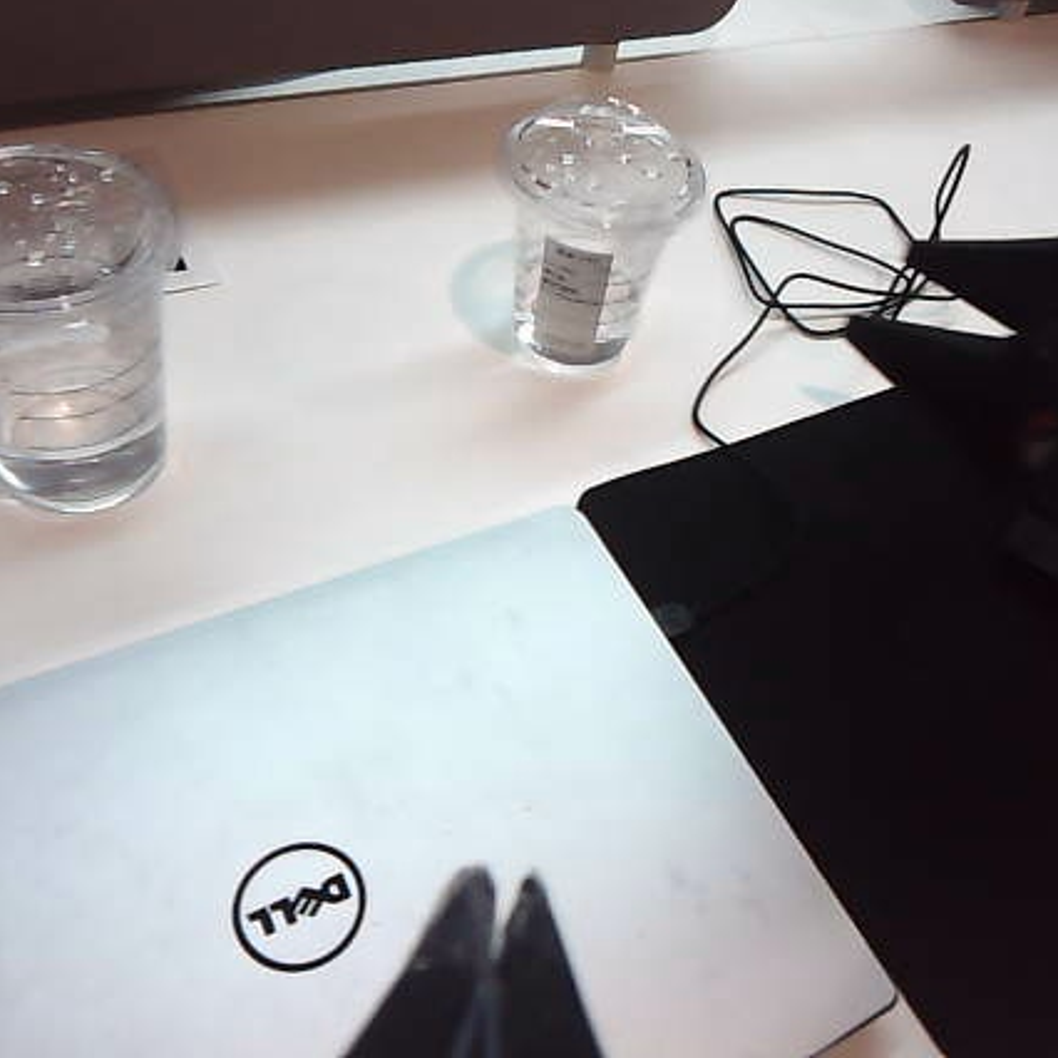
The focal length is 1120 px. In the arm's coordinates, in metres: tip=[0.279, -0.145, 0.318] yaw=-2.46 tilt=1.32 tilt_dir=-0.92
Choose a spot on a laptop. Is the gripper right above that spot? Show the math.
Laptop: at (185, 845)
Spot straight below the gripper: below the image
Offset right in the image: about -0.093 m
Offset up in the image: about 0.136 m
Image right, in the arm's axes = (cos(yaw), sin(yaw)) = (cos(-2.46), sin(-2.46)) = (-0.777, -0.630)
Image up, in the arm's axes = (-sin(yaw), cos(yaw)) = (0.630, -0.777)
Move = offset right * image right + offset up * image up = -0.093 * (-0.777, -0.630) + 0.136 * (0.630, -0.777) = (0.158, -0.047) m
New position = tip + move = (0.279, -0.145) + (0.158, -0.047) = (0.437, -0.192) m
Length of the move = sqrt(0.158^2 + (-0.047)^2) = 0.165 m
Lined up (within 0.02 m)? 0.165 >= 0.02, so no
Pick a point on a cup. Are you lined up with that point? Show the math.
Cup: at (36, 249)
Spot straight below the gripper: below the image
Offset right in the image: about -0.173 m
Offset up in the image: about 0.288 m
Image right, in the arm's axes = (cos(yaw), sin(yaw)) = (cos(-2.46), sin(-2.46)) = (-0.777, -0.630)
Image up, in the arm's axes = (-sin(yaw), cos(yaw)) = (0.630, -0.777)
Move = offset right * image right + offset up * image up = -0.173 * (-0.777, -0.630) + 0.288 * (0.630, -0.777) = (0.316, -0.115) m
New position = tip + move = (0.279, -0.145) + (0.316, -0.115) = (0.595, -0.260) m
Length of the move = sqrt(0.316^2 + (-0.115)^2) = 0.336 m
Lined up (within 0.02 m)? 0.336 >= 0.02, so no
